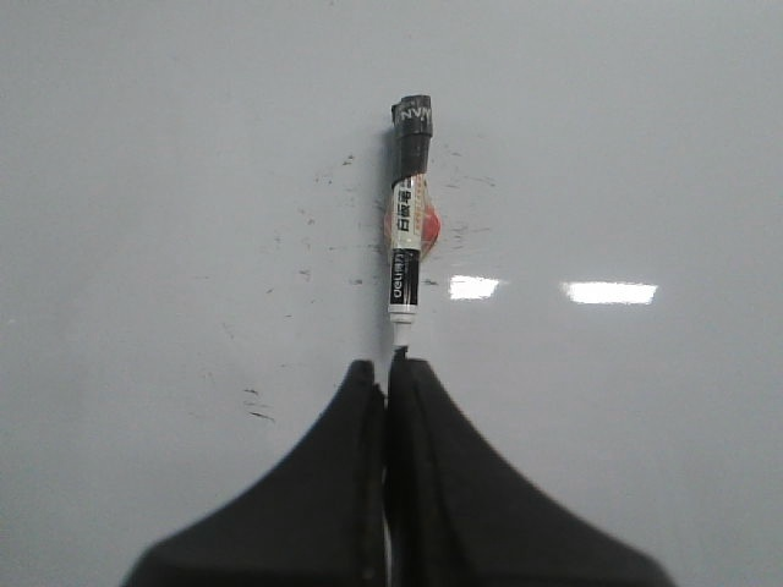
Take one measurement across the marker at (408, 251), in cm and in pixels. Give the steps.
Real span ~ 12.8 cm
Edges: (407, 345), (412, 96)
Span in the image = sqrt((412 - 407)**2 + (345 - 96)**2) = 249 px
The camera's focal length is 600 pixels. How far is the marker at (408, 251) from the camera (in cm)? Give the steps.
Depth = focal length * real span / span in the image = 600 * 12.8 / 249 = 30.8 cm
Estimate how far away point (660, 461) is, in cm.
31.4
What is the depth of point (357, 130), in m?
0.330
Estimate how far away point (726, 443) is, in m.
0.314
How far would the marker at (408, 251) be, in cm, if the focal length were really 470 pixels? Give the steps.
Depth = focal length * real span / span in the image = 470 * 12.8 / 249 = 24.2 cm
